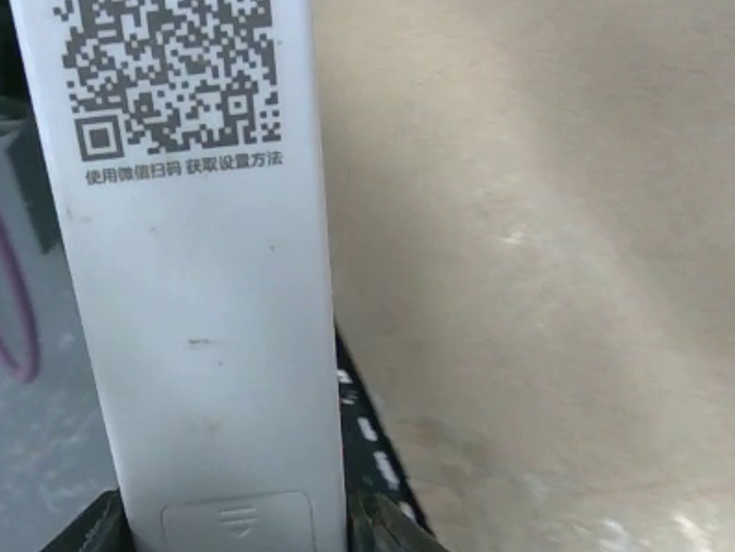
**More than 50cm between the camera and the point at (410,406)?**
No.

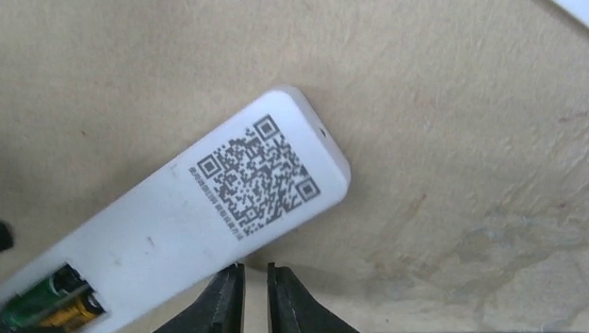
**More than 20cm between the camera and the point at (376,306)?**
No.

